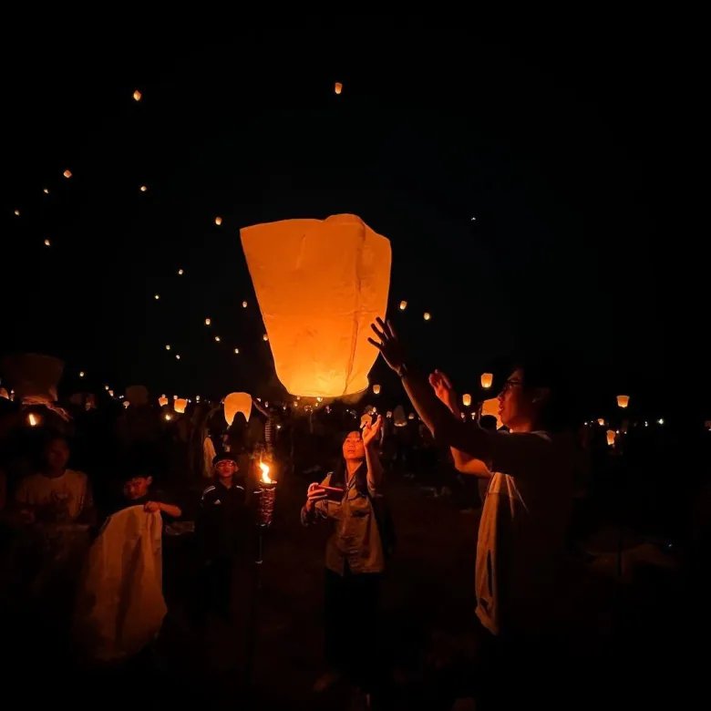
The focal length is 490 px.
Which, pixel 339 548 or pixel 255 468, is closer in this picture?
pixel 255 468

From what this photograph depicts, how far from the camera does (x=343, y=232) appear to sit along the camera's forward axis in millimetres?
2328

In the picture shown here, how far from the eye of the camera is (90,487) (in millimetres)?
4457

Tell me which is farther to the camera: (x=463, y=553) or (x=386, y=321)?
(x=463, y=553)

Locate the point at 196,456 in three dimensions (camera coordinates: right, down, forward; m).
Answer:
(-3.94, 2.49, 12.02)

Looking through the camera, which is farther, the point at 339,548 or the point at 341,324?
the point at 339,548

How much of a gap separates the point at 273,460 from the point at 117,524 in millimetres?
1839

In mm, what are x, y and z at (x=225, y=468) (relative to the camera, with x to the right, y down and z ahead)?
(-1328, 1151, 4965)

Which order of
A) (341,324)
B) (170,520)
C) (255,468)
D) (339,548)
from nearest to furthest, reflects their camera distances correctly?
(341,324) → (255,468) → (339,548) → (170,520)

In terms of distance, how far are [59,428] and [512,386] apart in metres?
6.64

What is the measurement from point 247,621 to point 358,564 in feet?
6.99

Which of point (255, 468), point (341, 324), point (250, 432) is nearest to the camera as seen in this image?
point (341, 324)

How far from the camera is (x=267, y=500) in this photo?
2896 mm

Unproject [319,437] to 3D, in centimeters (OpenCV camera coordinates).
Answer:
(-124, 282, 1678)

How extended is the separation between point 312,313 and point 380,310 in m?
0.39

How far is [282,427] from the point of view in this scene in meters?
14.0

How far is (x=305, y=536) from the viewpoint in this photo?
838 centimetres

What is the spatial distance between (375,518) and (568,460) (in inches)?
79.9

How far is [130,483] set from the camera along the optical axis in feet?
13.4

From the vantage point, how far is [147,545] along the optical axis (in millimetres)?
3947

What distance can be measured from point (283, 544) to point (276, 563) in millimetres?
914

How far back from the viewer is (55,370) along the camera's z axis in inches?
282

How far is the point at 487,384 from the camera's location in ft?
41.0
